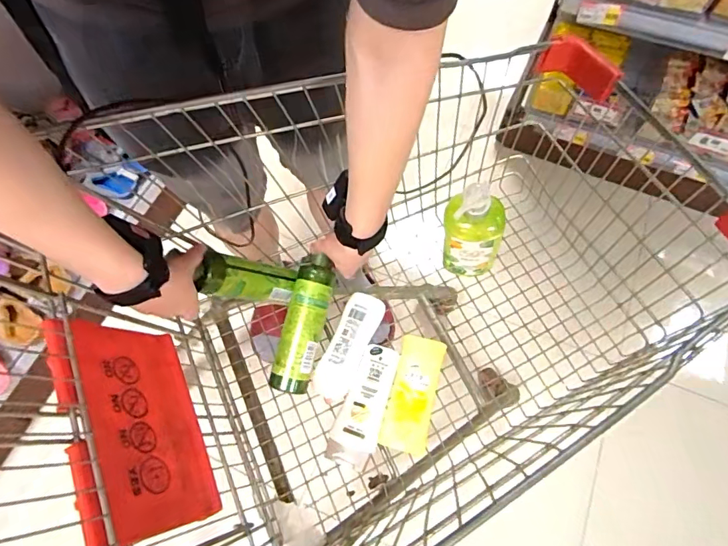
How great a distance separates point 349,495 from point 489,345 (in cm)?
29.5

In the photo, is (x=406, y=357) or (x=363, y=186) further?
(x=406, y=357)

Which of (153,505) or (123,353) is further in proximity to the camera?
(123,353)

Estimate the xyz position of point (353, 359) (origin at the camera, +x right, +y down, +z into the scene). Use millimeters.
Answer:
(-16, 126, 661)

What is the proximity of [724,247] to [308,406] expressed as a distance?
21.72 inches

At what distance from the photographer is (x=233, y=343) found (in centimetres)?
77.6

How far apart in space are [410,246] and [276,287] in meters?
0.241

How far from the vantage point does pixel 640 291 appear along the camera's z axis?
591 millimetres

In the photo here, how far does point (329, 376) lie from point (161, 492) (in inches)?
10.98

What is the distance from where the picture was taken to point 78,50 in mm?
477

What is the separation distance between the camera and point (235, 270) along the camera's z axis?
2.002 feet

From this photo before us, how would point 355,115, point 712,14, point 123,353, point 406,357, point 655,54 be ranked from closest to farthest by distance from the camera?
point 355,115, point 123,353, point 406,357, point 712,14, point 655,54

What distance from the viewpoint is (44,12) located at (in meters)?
0.452

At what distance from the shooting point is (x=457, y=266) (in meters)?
0.694

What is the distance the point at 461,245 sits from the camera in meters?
0.616

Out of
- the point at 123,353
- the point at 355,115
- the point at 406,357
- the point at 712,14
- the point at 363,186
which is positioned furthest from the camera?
the point at 712,14

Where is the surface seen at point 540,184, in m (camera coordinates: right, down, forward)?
(0.280, -0.140, 0.715)

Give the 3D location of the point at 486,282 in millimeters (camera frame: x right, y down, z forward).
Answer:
(195, 15, 717)

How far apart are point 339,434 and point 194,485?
0.215 meters

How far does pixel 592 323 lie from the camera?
66.4 centimetres

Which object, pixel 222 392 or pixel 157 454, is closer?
pixel 157 454

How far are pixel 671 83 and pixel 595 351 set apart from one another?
0.940 meters

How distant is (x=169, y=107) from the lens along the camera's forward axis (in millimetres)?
434
